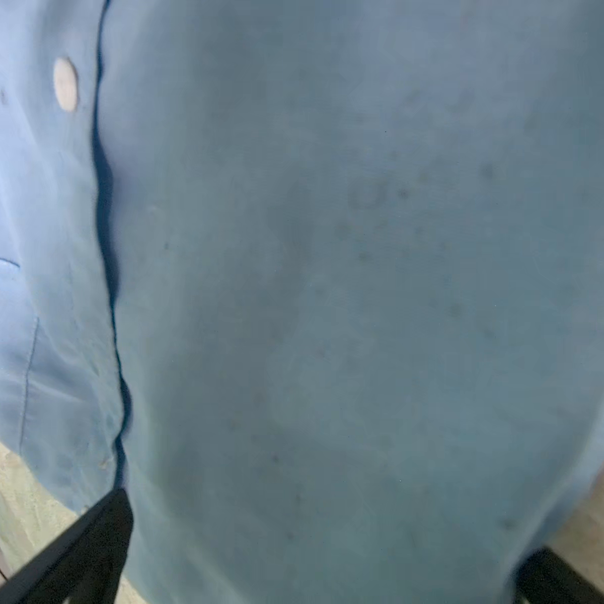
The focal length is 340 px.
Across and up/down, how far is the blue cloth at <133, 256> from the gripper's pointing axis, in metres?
The alignment correction needed for the blue cloth at <133, 256> in gripper coordinates is 0.046 m to the left and 0.055 m up.
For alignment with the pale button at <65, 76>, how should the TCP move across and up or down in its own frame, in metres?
Go 0.060 m to the left and 0.099 m up.
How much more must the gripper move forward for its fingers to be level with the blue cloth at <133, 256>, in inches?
Estimated 1.5 in.
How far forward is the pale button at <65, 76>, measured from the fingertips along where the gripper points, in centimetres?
About 4.7 cm, forward only.
